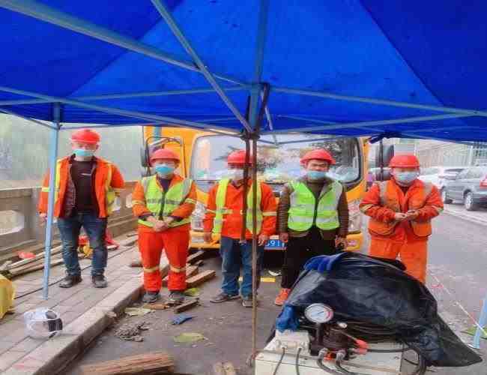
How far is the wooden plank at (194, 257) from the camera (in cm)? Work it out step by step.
Edges: (186, 261), (205, 251)
Actual size ≈ 38.0 cm
Size in the image = √((205 - 186)² + (261 - 251)²) = 21 px
Focal length ≈ 400 px
Distance from the camera = focal length × actual size / size in the image = 400 × 38.0 / 21 = 723.8 cm
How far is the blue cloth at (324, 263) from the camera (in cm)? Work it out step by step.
Edges: (303, 269), (345, 252)
Actual size ≈ 30.8 cm
Size in the image = √((345 - 303)² + (269 - 252)²) = 45 px
Distance from the camera = focal length × actual size / size in the image = 400 × 30.8 / 45 = 273.8 cm
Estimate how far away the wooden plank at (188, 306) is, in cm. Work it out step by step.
Edges: (174, 310), (199, 300)
Actual size ≈ 33.0 cm
Size in the image = √((199 - 174)² + (310 - 300)²) = 27 px
Distance from the camera = focal length × actual size / size in the image = 400 × 33.0 / 27 = 488.9 cm
